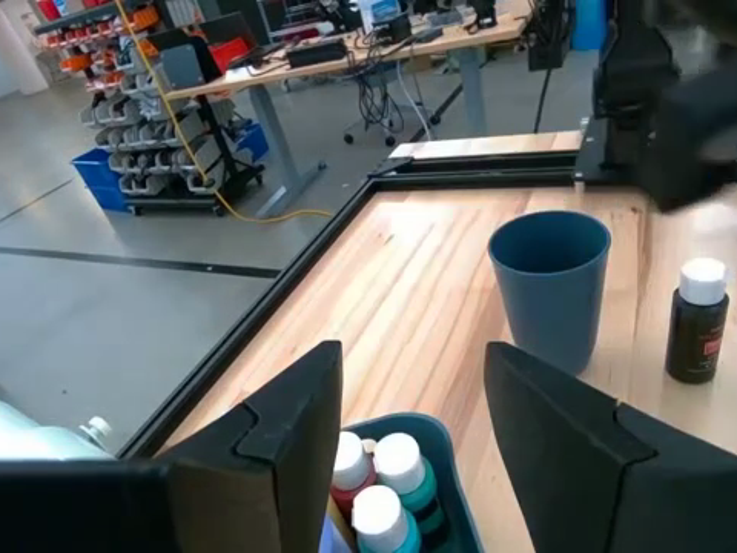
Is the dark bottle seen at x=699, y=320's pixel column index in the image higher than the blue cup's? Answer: Yes.
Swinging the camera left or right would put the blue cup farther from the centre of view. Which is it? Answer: Left.
